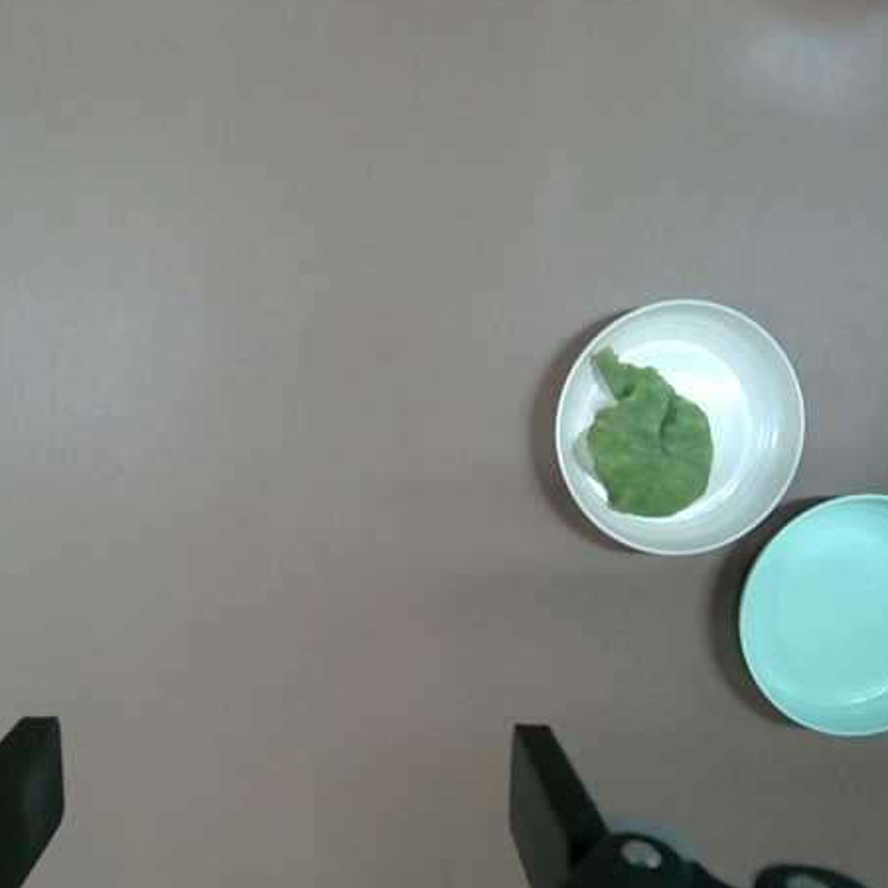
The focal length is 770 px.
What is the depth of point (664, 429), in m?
0.595
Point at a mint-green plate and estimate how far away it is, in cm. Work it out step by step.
Position in the image: (853, 591)
Endpoints: (850, 496), (850, 735)
Span in pixels = 735 - 496 = 239 px
Physical span ≈ 19.7 cm
Depth = focal length · physical span / span in pixels = 770 · 19.7 / 239 = 63.5 cm
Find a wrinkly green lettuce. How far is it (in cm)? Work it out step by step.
Position in the image: (652, 448)
Endpoints: (642, 516), (657, 374)
Span in pixels = √((657 - 642)² + (516 - 374)²) = 143 px
Physical span ≈ 11.2 cm
Depth = focal length · physical span / span in pixels = 770 · 11.2 / 143 = 60.3 cm
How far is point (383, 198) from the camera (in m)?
0.592
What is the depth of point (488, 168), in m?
0.593
